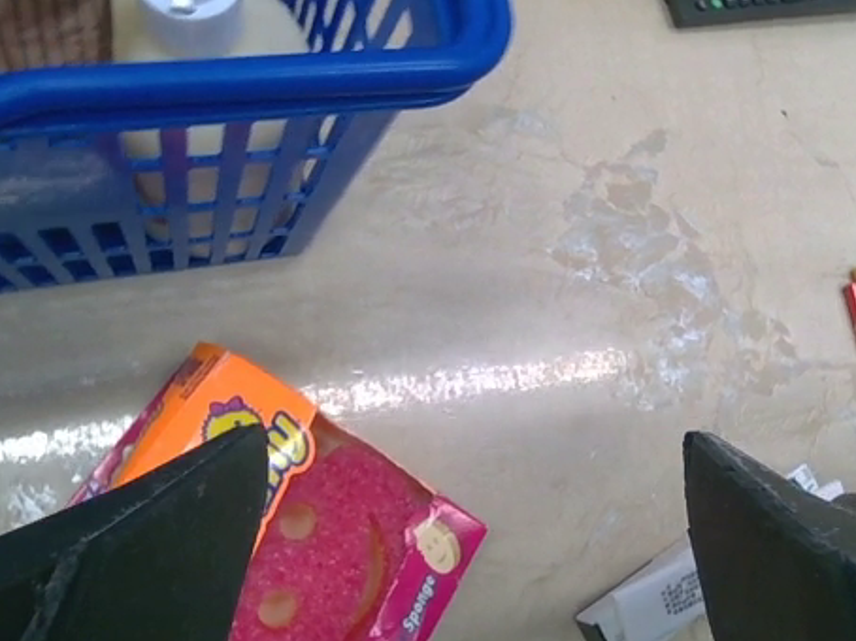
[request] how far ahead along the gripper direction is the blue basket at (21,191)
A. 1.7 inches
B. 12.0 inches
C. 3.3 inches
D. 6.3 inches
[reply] C.
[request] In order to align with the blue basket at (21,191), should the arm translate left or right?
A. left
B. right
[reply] A.
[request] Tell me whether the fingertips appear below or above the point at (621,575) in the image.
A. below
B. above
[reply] B.
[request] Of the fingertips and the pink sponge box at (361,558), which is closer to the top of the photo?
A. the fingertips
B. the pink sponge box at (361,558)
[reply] A.
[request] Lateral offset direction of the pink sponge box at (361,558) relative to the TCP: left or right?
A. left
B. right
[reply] A.
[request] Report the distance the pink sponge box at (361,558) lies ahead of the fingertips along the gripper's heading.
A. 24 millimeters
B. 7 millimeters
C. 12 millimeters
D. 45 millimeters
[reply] D.
